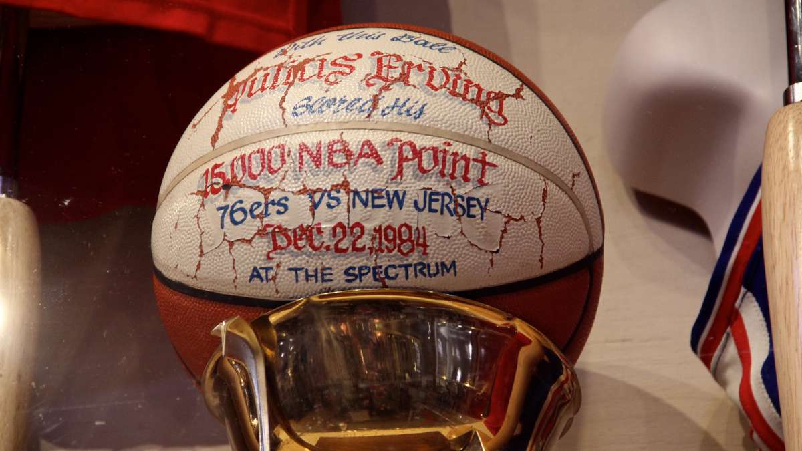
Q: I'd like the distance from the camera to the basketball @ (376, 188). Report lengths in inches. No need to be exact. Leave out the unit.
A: 24
